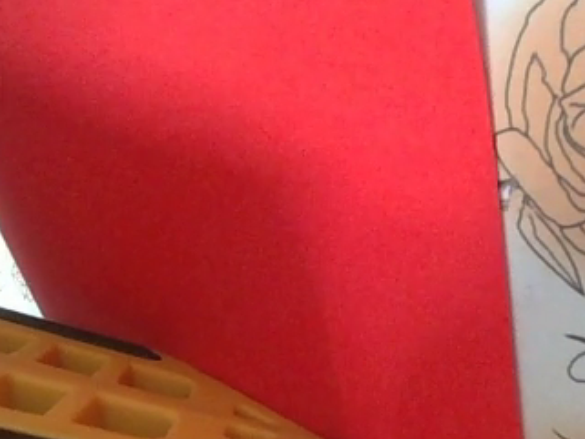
Q1. In this picture, how far from the camera is the sheet located at 232,146, in cm?
A1. ~9.1 centimeters

Q2. In this picture, how far from the camera is the spot at pixel 174,328, in cm?
A2. ~11.6 centimeters

Q3. In this picture, how far from the camera is the spot at pixel 31,235, in cm?
A3. ~13.1 centimeters

Q4. In this picture, how far from the camera is the spot at pixel 86,261, in cm?
A4. ~12.3 centimeters

